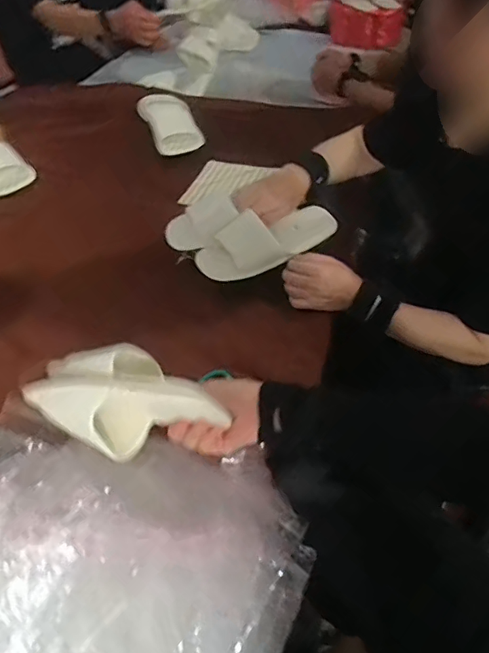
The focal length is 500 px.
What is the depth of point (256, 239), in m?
0.76
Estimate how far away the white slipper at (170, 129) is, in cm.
115.8
